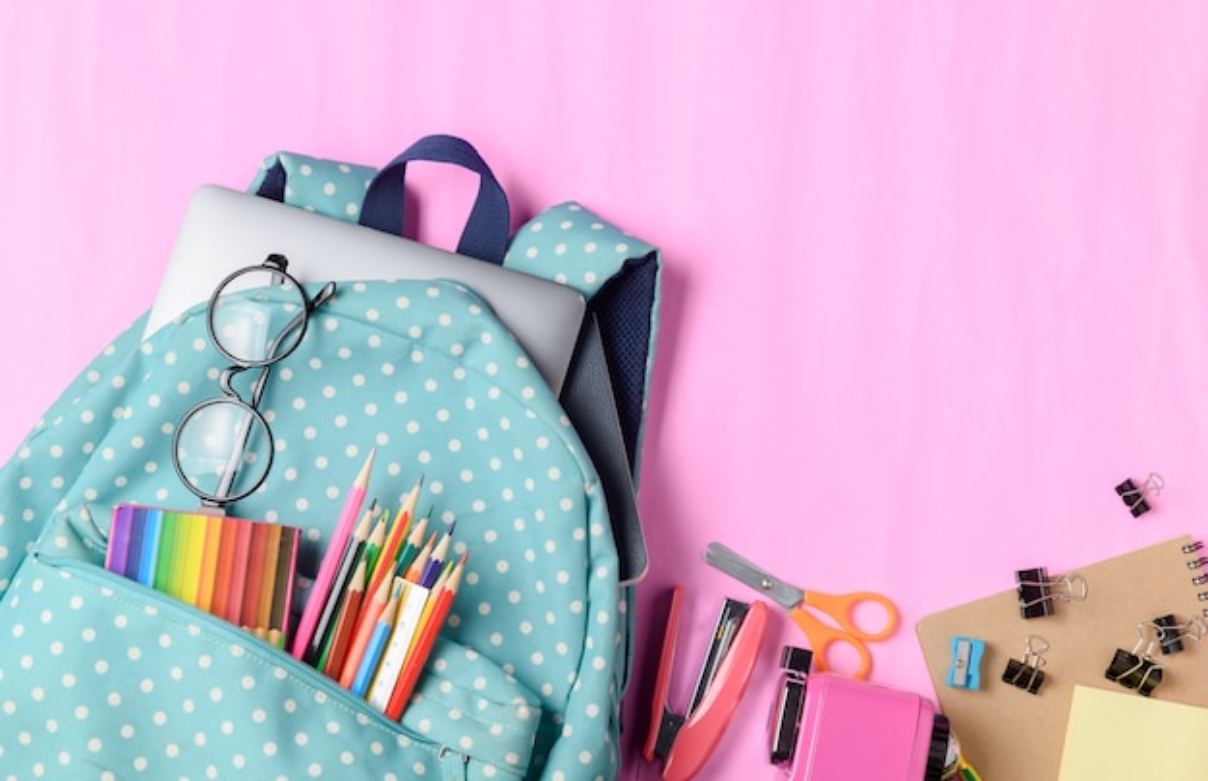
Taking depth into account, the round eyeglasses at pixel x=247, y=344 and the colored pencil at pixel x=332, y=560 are 0.13 m apart.
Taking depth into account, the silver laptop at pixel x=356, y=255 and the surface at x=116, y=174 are 0.19 m apart.
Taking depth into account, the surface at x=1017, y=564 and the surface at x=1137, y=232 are 0.21 m apart.
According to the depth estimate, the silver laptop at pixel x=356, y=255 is 1.22 m from the camera.
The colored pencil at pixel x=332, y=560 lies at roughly 1.15 m from the camera.
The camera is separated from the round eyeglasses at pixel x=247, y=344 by 1.18 m.
